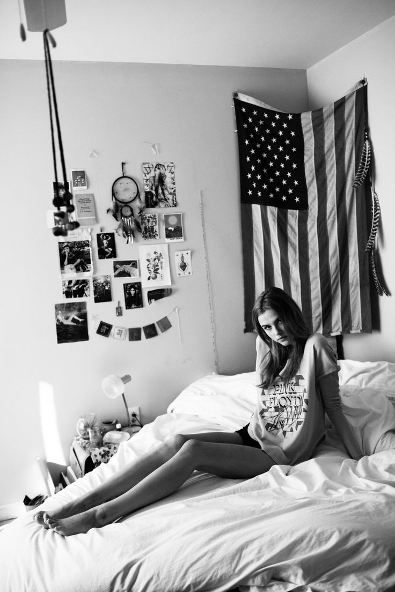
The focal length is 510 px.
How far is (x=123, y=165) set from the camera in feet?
9.94

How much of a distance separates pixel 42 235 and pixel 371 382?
1.92 m

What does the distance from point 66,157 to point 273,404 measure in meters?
1.82

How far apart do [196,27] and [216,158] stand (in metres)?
0.80

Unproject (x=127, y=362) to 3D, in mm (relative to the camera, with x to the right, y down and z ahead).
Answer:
(-416, 394, 3053)

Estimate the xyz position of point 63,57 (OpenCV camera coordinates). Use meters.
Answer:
(-0.74, -1.33, 2.86)

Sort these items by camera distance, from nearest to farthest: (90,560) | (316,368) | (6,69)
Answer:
(90,560), (316,368), (6,69)

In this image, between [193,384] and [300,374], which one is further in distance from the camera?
[193,384]

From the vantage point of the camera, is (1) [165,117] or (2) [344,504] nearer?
(2) [344,504]

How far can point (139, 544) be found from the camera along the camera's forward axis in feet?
4.87

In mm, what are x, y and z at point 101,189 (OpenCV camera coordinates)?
(-562, -624, 2994)

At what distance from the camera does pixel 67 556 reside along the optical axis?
1.49 m

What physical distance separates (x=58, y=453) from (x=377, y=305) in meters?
2.06

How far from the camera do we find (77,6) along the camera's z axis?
2.28 m

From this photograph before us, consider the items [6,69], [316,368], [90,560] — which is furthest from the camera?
[6,69]

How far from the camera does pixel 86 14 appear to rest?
236 centimetres

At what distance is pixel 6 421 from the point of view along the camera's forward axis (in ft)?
9.31

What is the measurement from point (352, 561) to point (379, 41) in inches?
103

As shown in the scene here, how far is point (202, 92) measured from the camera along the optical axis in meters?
3.18

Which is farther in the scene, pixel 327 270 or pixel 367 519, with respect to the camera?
pixel 327 270

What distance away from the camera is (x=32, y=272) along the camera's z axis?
9.42 feet

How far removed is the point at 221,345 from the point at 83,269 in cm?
98

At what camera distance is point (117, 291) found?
3021 mm
